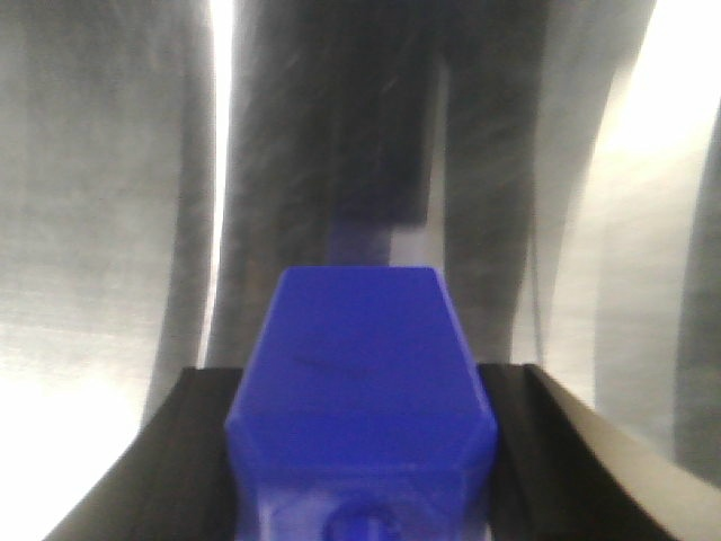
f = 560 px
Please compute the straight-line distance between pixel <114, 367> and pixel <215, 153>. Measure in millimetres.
95
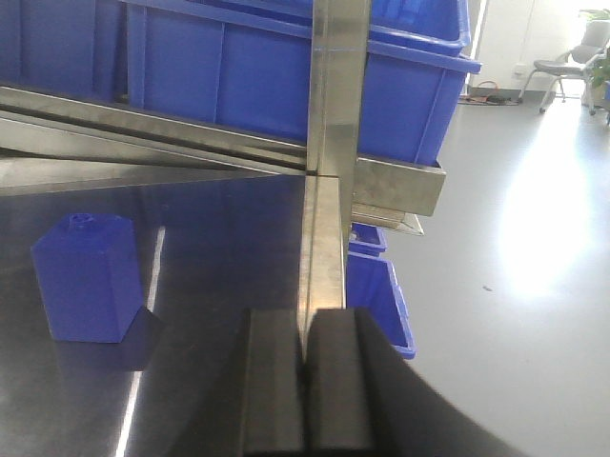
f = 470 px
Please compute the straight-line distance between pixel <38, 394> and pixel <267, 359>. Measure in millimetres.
246
